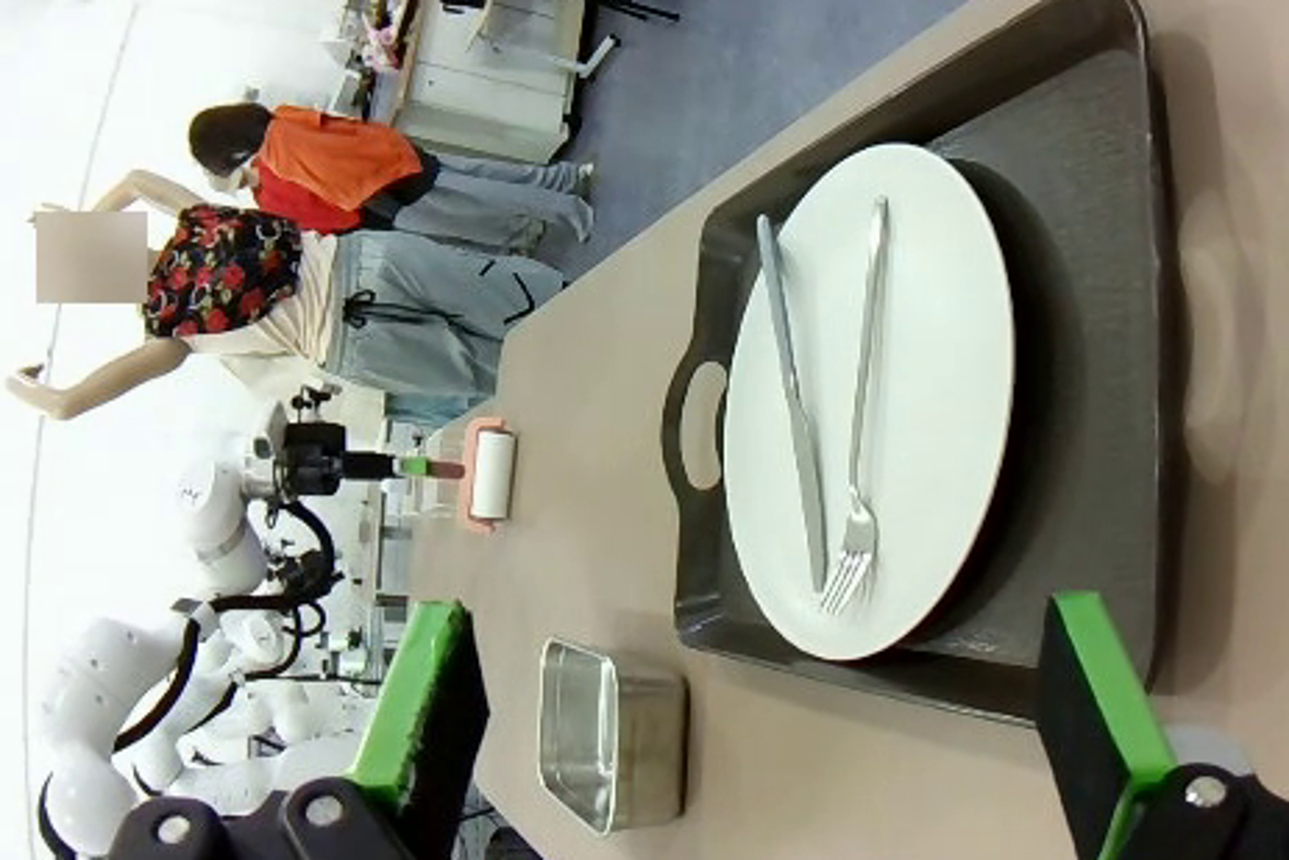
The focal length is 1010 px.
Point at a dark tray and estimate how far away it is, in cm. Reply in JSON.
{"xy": [1045, 115], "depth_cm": 43.7}
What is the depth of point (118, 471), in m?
3.505
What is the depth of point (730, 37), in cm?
303.7
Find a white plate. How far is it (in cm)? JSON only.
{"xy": [939, 382], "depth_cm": 45.2}
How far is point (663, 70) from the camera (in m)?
3.552
